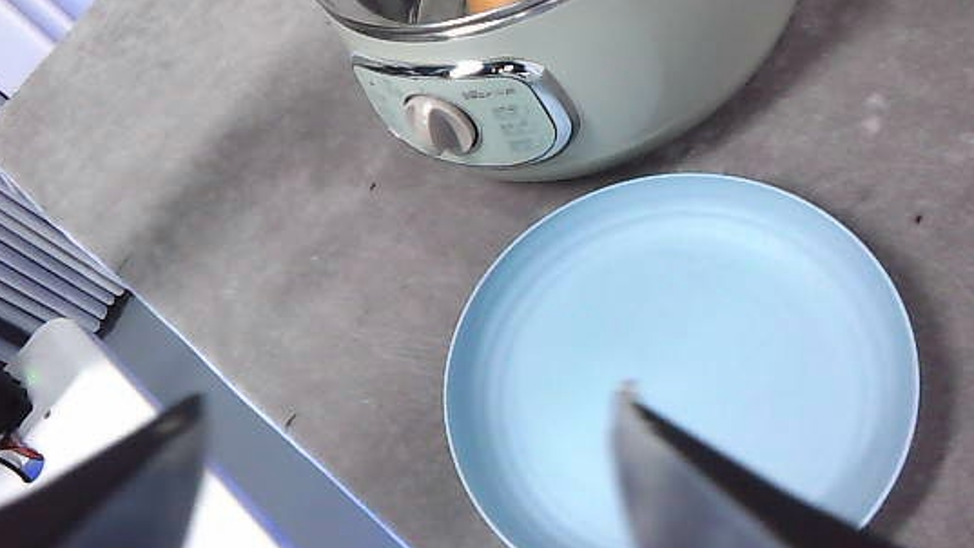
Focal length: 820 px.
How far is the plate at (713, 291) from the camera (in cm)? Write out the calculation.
Physical size ≈ 20.0 cm
Edge pixels: (455, 464), (897, 293)
Size in the image = √((897 − 455)² + (464 − 293)²) = 474 px
Distance from the camera = focal length × physical size ÷ size in the image = 820 × 20.0 ÷ 474 = 34.6 cm
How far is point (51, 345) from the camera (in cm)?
59.8
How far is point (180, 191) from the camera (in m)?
0.62
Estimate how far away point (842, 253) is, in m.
0.35
